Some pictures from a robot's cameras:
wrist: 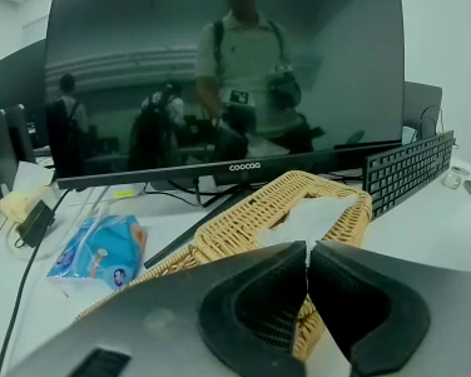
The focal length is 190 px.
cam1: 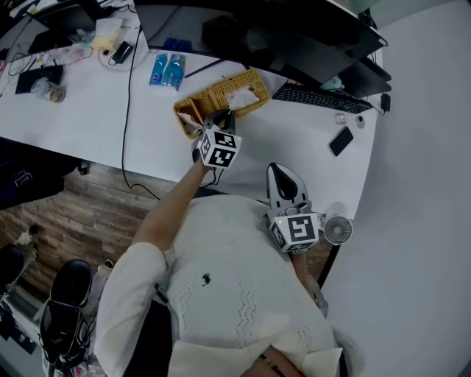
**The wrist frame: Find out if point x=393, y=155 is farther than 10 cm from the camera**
yes

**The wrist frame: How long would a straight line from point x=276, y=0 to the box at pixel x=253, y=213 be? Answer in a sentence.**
The direct distance between point x=276, y=0 and the box at pixel x=253, y=213 works out to 28.0 cm.

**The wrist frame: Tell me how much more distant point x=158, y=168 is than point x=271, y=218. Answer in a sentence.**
The additional distance from the camera to point x=158, y=168, beyond point x=271, y=218, is 7.6 cm.

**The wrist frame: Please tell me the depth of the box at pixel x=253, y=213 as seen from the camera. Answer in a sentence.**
The scene depth at the box at pixel x=253, y=213 is 20.5 cm.

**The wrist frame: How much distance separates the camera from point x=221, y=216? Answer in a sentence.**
Along the camera's viewing axis, point x=221, y=216 is 20.9 cm out.

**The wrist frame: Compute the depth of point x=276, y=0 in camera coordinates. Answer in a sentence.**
The range from the camera to point x=276, y=0 is 17.5 cm.

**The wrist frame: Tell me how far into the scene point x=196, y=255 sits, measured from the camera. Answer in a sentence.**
The photo places point x=196, y=255 at a depth of 18.2 cm.

